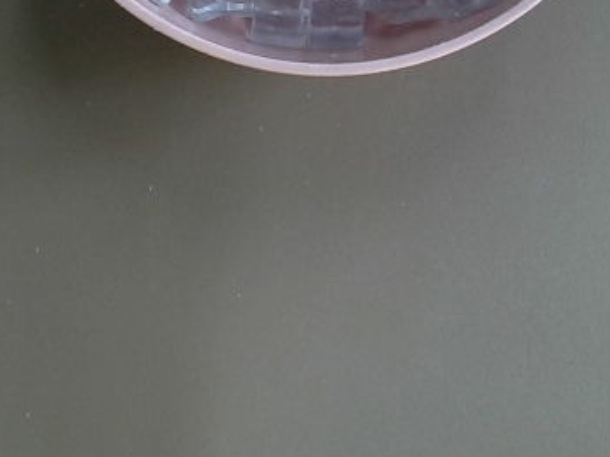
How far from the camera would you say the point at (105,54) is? The camera is 32.0 cm from the point at (105,54).
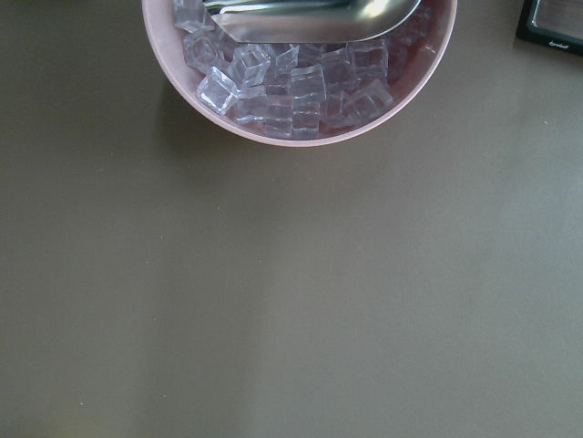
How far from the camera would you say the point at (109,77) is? The camera is 35.7 cm from the point at (109,77).
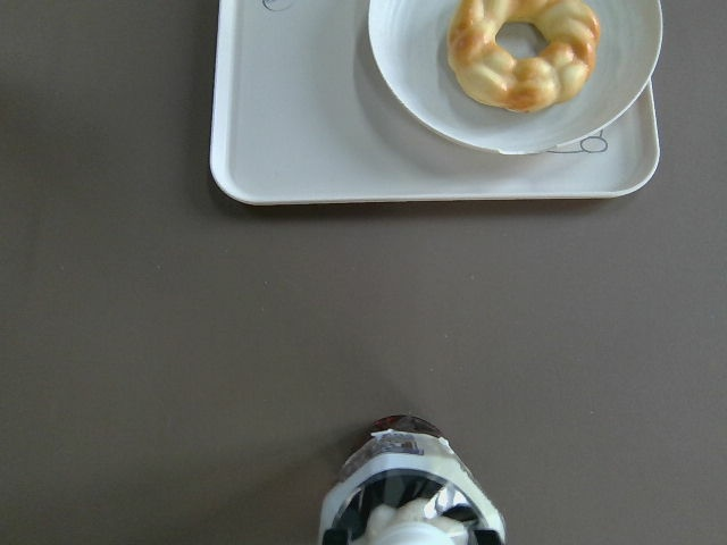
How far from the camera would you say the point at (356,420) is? The camera is 34.0 cm from the point at (356,420).
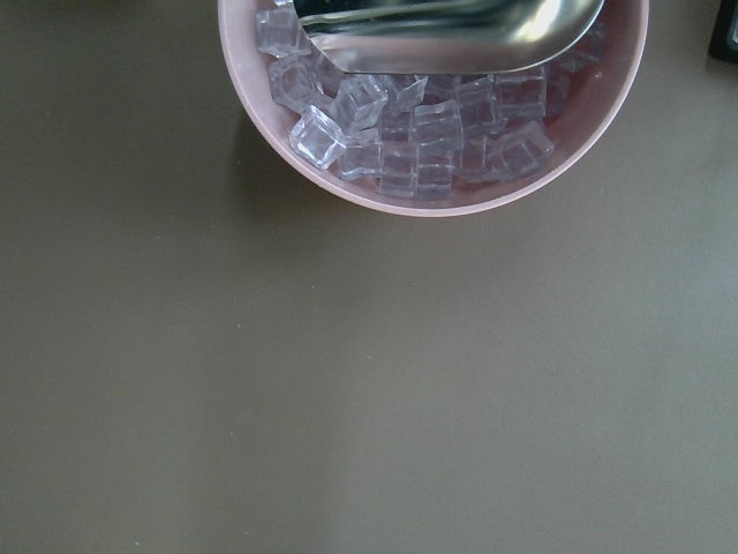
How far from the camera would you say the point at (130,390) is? The camera is 34.0 cm from the point at (130,390).
